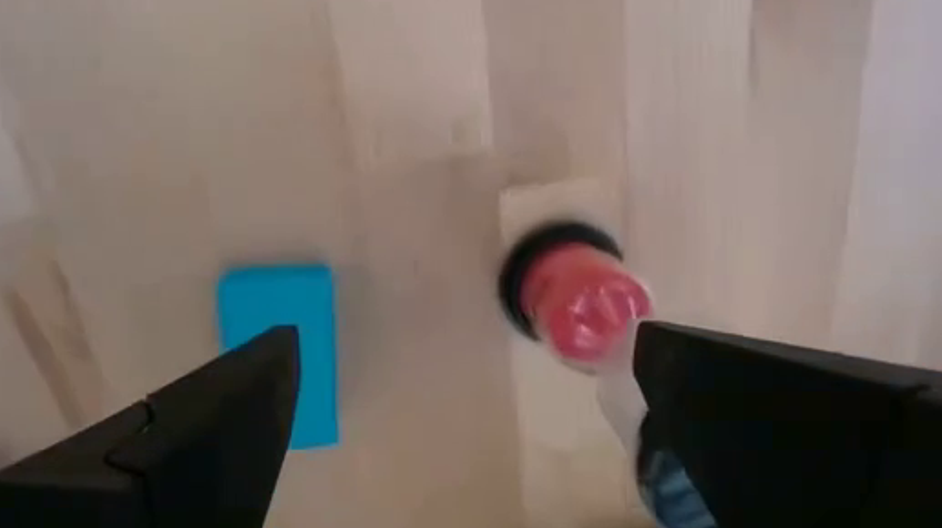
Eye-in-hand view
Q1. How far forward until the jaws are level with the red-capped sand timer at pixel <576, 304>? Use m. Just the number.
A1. 0.065

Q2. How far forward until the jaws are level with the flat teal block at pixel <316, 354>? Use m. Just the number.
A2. 0.070

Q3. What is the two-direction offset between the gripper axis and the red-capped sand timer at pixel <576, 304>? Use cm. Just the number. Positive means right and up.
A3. +3.6, -2.2

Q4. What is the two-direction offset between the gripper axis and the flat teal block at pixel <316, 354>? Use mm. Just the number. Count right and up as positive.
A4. -44, -41

